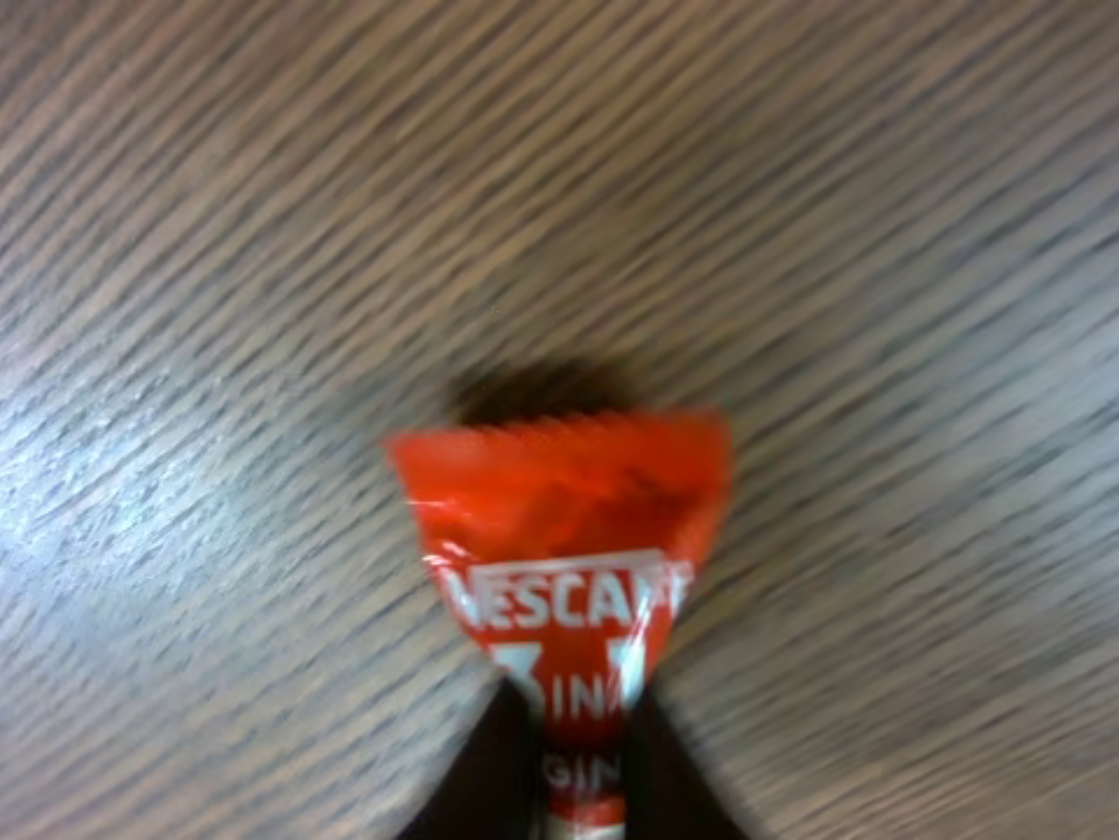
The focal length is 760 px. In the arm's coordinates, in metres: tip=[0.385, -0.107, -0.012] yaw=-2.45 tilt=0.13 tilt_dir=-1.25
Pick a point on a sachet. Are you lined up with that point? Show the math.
Sachet: at (560, 537)
Going straight down, the gripper lands at: (574, 694)
Gap right in the image ~ -0.003 m
Gap up in the image ~ 0.027 m
Image right, in the arm's axes = (cos(yaw), sin(yaw)) = (cos(-2.45), sin(-2.45)) = (-0.770, -0.638)
Image up, in the arm's axes = (-sin(yaw), cos(yaw)) = (0.638, -0.770)
Move = gap right * image right + gap up * image up = -0.003 * (-0.770, -0.638) + 0.027 * (0.638, -0.770) = (0.020, -0.019) m
New position = tip + move = (0.385, -0.107) + (0.020, -0.019) = (0.405, -0.126) m
Length of the move = sqrt(0.020**2 + (-0.019)**2) = 0.028 m
Lined up (within 0.02 m)? 0.028 >= 0.02, so no
